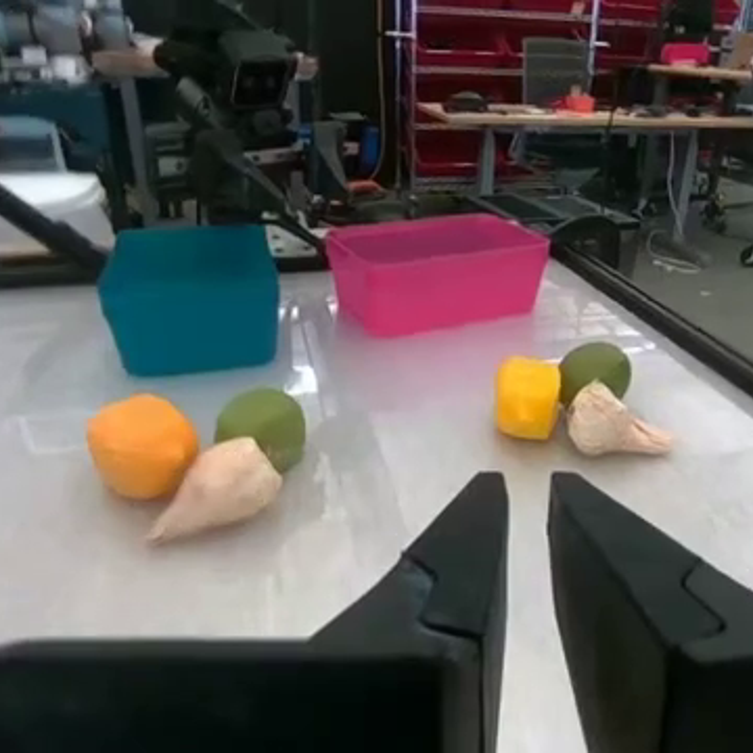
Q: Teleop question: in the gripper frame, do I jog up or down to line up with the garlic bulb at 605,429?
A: down
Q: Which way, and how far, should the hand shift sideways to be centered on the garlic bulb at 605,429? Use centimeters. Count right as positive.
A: 7.1
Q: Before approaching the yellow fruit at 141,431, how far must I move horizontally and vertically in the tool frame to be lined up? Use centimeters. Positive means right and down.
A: -18.1, 9.3
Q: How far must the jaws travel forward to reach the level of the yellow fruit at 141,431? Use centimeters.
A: 22.3
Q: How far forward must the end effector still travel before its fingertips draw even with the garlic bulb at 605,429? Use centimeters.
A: 27.8
